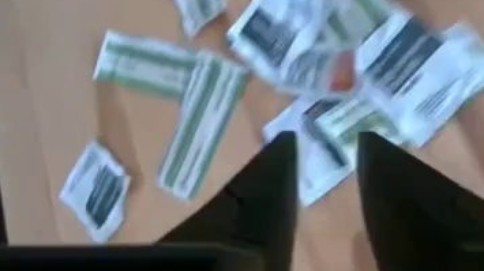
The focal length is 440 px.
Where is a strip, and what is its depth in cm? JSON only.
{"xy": [217, 83], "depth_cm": 26.3}
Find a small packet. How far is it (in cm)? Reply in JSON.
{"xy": [147, 64], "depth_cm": 29.1}
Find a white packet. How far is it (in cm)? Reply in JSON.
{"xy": [93, 194], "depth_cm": 28.9}
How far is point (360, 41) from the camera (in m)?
0.229
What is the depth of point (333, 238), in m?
0.219
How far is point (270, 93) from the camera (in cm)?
24.8
